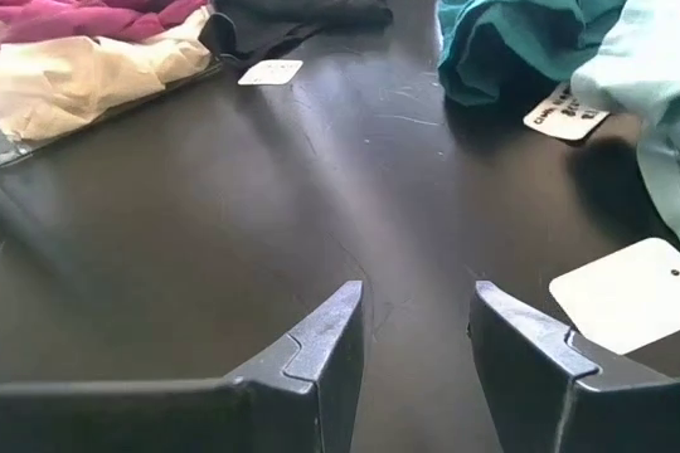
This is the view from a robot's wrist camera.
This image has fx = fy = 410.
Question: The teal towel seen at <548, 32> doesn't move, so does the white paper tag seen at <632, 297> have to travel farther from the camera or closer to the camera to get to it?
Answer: farther

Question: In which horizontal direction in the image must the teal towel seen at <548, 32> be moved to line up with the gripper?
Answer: left

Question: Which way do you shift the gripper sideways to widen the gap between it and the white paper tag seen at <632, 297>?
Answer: left

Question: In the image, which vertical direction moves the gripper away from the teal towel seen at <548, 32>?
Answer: down

